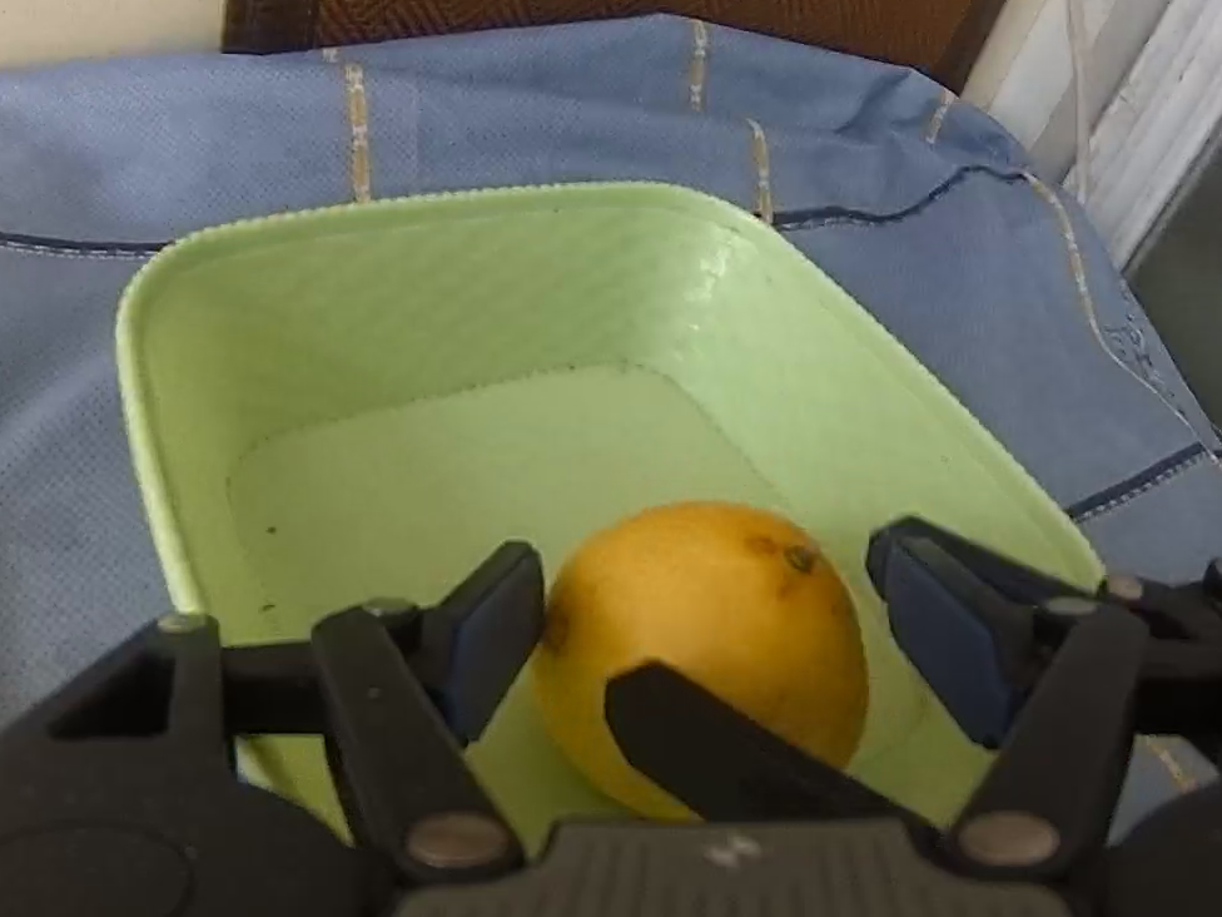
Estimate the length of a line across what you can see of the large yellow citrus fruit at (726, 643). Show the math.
Actual span ≈ 6.1 cm
Edge pixels: (537, 700), (854, 605)
Apparent span = sqrt((854 - 537)^2 + (700 - 605)^2) = 331 px
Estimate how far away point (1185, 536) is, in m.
0.32
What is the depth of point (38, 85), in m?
0.27
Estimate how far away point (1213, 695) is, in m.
0.09
